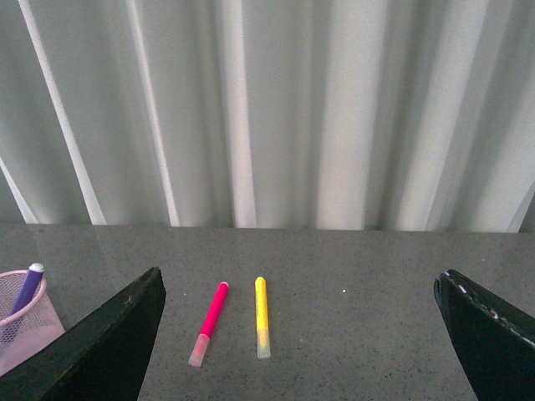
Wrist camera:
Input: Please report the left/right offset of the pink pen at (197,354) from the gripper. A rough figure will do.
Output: left: 9 cm
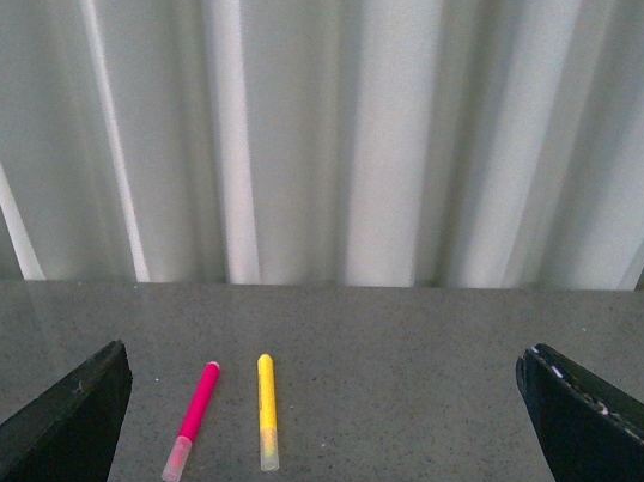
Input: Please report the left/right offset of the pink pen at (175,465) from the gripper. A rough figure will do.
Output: left: 10 cm
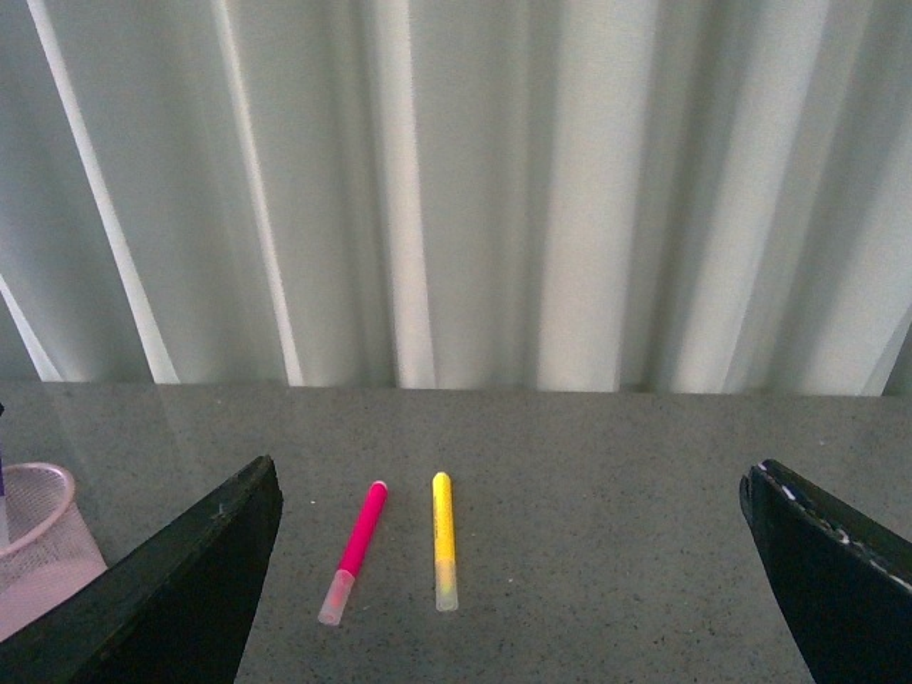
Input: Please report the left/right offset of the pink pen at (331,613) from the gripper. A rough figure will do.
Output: left: 10 cm
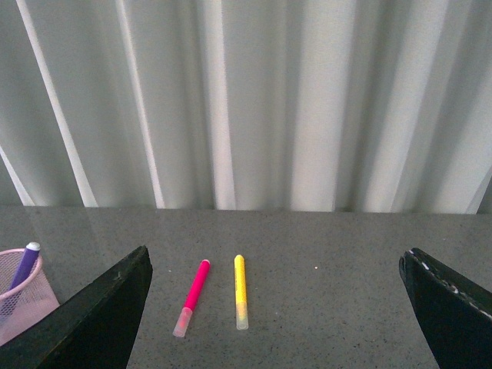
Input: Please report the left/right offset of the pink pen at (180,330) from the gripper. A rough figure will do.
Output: left: 9 cm
